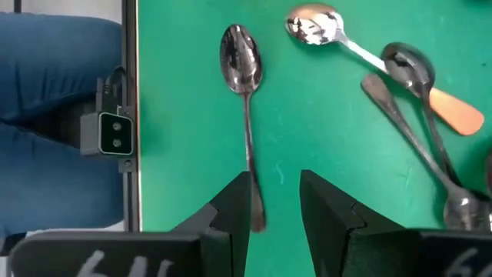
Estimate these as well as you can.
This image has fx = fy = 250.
If the hand keeps moving straight where it points, how far until the fingertips are level with the small grey box at x=111, y=135 (cm)?
Something like 15.0 centimeters.
If I'm looking through this camera, how far away is the dark spoon at x=244, y=91 (cm)?
It's about 25.7 centimeters away.
Which way is the dark spoon at x=244, y=91, left or right of the gripper jaws?
Should be left.
